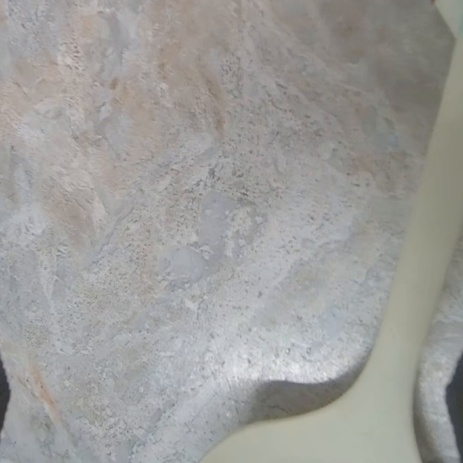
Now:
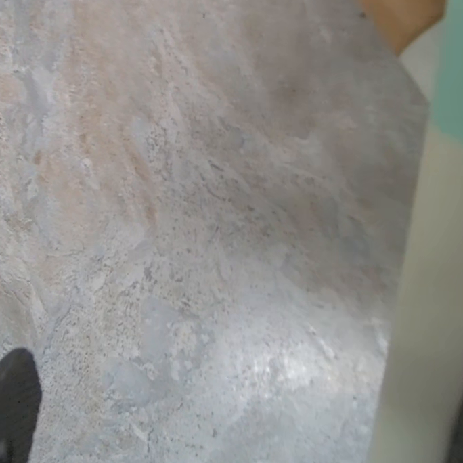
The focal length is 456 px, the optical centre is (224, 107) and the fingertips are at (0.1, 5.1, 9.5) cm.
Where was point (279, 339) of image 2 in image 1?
[321, 213]
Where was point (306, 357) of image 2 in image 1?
[343, 224]
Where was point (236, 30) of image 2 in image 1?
out of view
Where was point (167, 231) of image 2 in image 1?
[233, 137]
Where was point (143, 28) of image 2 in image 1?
out of view
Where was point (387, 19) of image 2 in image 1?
out of view
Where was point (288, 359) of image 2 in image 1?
[328, 227]
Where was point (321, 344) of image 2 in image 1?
[356, 213]
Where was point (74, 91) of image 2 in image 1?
[157, 29]
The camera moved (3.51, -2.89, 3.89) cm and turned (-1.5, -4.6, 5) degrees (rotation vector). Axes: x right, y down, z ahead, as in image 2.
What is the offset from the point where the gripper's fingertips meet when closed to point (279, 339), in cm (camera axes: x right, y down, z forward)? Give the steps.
Same point in image 1: (321, 213)
Lens distortion: small
Without the rotation = (321, 213) rotated by (1.5, 4.6, -5) degrees = (368, 192)
Shift in y = 192 - 339 = -147 px
Pixels from centre = 192 - 107 = 85 px
Depth = (focal length * move down - pixels from centre * move ahead) / shift = (456 * (-2.89) - 85 * 3.89) / (-147) = (-1317.84 - 330.65) / (-147) = -1648.49 / (-147) = 11.2 cm
Right of the camera ~ 1.4 cm
Down from the camera ~ 5.3 cm
From the fingertips = (right, down, depth) - fingertips = (1.4, 5.3, 11.2) - (0.1, 5.1, 9.5) = (1.3, 0.2, 1.7) cm
Between the fingers? maybe
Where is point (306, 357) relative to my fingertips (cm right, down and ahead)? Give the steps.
Same point in image 1: (343, 224)
Lens distortion: small
Without the rotation = (343, 224) rotated by (1.5, 4.6, -5) degrees = (392, 202)
Shift in y = 202 - 357 = -155 px
Pixels from centre = 202 - 107 = 95 px
Depth = (focal length * move down - pixels from centre * move ahead) / shift = (456 * (-2.89) - 95 * 3.89) / (-155) = (-1317.84 - 369.55) / (-155) = -1687.39 / (-155) = 10.9 cm
Right of the camera ~ 2.0 cm
Down from the camera ~ 5.6 cm
From the fingertips = (right, down, depth) - fingertips = (2.0, 5.6, 10.9) - (0.1, 5.1, 9.5) = (1.9, 0.5, 1.4) cm
Between the fingers? maybe
